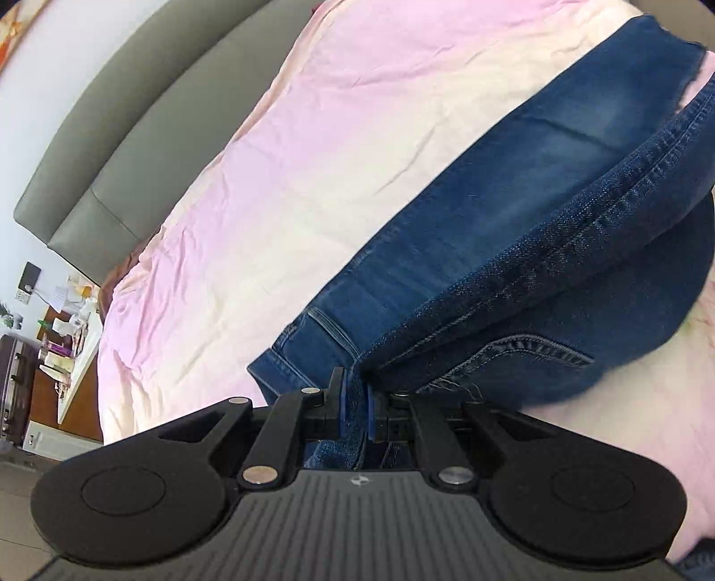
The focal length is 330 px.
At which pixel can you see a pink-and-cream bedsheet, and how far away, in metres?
(277, 178), 0.535 metres

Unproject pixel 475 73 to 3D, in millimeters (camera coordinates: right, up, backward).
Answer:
(180, 357, -416)

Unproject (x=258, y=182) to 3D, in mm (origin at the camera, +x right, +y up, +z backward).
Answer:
(-187, 212, -558)

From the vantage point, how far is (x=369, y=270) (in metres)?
0.366

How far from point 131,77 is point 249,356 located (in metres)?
0.892

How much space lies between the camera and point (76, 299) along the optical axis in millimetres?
1025

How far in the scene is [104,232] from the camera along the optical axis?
2.671 feet

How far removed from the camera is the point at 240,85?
0.716 m

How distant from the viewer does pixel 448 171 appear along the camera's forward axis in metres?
0.371

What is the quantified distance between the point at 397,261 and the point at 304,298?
0.126 meters

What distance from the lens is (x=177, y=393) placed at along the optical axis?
453 mm

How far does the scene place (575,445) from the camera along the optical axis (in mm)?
62

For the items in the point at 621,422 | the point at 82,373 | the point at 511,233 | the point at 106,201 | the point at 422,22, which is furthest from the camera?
the point at 82,373

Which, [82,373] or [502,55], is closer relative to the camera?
[502,55]

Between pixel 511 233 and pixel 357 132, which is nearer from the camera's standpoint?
pixel 511 233

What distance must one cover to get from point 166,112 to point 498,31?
84.7 centimetres

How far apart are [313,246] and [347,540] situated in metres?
0.408

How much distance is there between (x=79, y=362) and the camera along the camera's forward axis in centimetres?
91.8
